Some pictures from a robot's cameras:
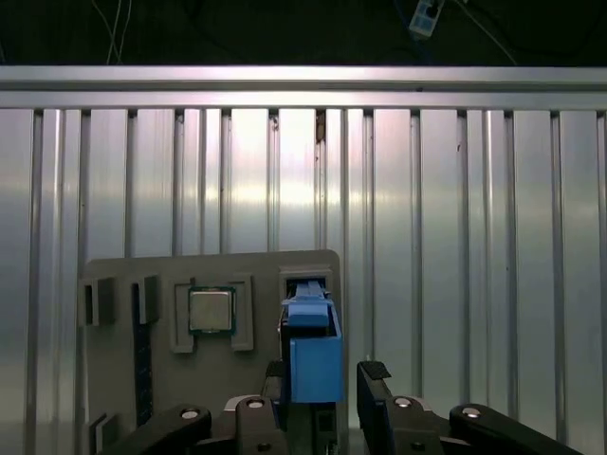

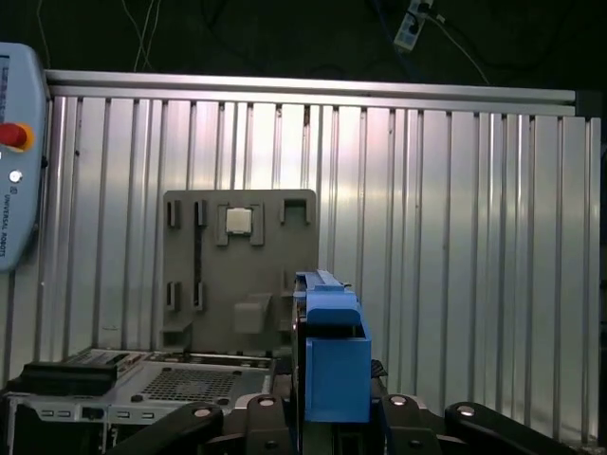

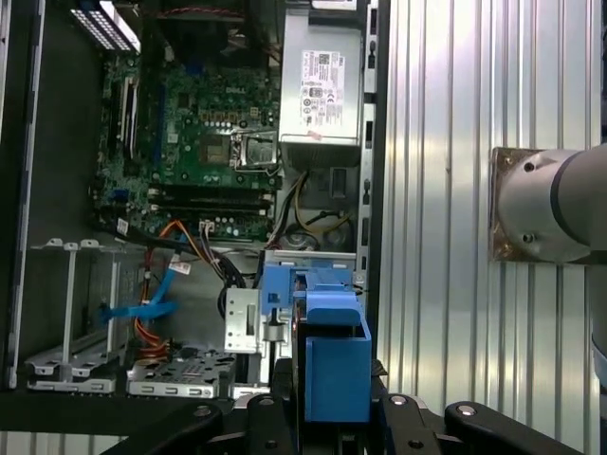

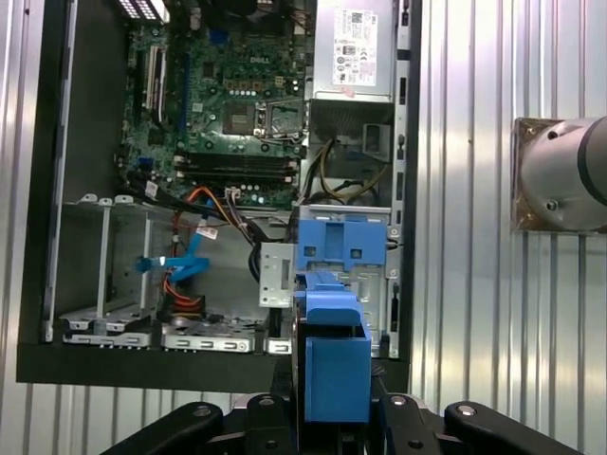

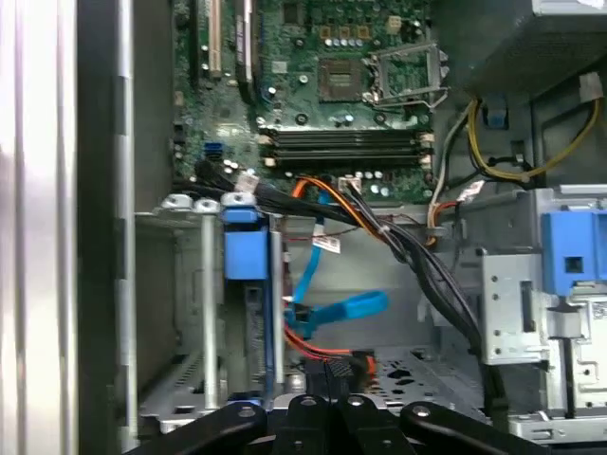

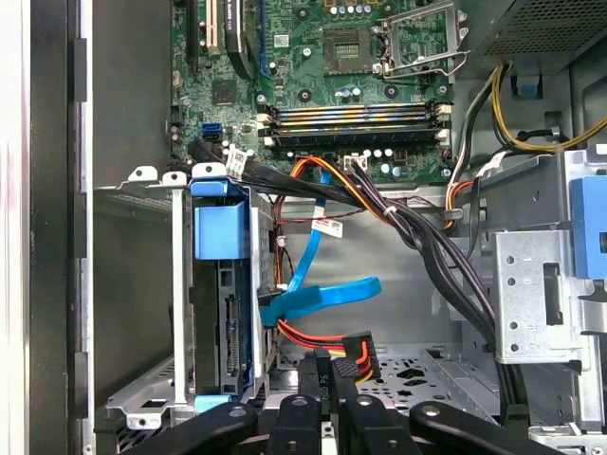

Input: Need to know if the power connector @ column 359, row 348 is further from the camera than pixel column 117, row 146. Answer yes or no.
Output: no
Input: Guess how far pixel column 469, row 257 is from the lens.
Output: Relative to the camera, pixel column 469, row 257 sits at a depth of 26.2 cm.
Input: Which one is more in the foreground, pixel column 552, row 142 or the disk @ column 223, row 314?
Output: Of the disk @ column 223, row 314 and pixel column 552, row 142, the one nearer the lens is the disk @ column 223, row 314.
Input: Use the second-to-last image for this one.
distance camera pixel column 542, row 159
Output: The image puts pixel column 542, row 159 at a depth of 36.1 cm.
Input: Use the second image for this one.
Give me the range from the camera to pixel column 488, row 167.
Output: From the lens, pixel column 488, row 167 is about 52.8 cm away.
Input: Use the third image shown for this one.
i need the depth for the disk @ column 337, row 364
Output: As far as I can tell, the disk @ column 337, row 364 is 11.5 cm from the camera.
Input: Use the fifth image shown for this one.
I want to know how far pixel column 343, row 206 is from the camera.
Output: The distance between the lens and pixel column 343, row 206 is 30.0 cm.
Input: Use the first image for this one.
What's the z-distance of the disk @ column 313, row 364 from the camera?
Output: The disk @ column 313, row 364 sits 15.2 cm from the camera.
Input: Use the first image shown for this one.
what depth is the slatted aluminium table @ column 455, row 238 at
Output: From the lens, the slatted aluminium table @ column 455, row 238 is about 31.5 cm away.
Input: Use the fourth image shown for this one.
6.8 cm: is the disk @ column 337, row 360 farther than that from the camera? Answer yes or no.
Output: yes
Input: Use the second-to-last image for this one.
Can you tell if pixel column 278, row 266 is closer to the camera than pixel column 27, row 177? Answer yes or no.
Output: yes
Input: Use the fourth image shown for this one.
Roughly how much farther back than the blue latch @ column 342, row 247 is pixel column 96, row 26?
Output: The depth of pixel column 96, row 26 exceeds that of the blue latch @ column 342, row 247 by 5.9 cm.
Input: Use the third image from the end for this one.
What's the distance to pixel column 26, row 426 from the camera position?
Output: The z-distance from the camera to pixel column 26, row 426 is 50.7 cm.
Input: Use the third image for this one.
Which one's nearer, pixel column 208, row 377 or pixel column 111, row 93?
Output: Between pixel column 208, row 377 and pixel column 111, row 93, the one more in the foreground is pixel column 208, row 377.
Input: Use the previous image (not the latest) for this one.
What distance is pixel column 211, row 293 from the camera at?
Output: The camera is separated from pixel column 211, row 293 by 20.9 cm.
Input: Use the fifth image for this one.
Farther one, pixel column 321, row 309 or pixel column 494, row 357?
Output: Of pixel column 321, row 309 and pixel column 494, row 357, the more distant from the viewpoint is pixel column 494, row 357.
